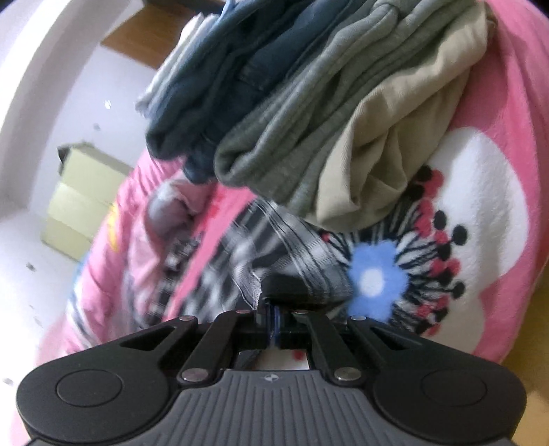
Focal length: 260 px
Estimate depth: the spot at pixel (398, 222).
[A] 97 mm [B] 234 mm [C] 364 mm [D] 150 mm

[D] 150 mm

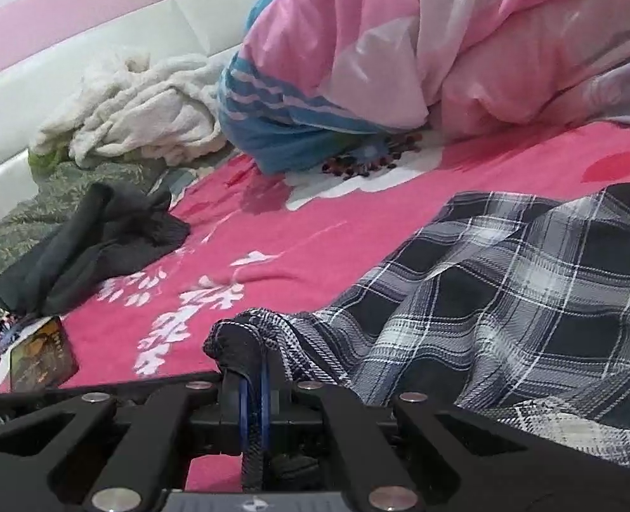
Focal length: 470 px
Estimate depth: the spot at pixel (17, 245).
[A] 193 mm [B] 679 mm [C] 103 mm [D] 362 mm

[B] 679 mm

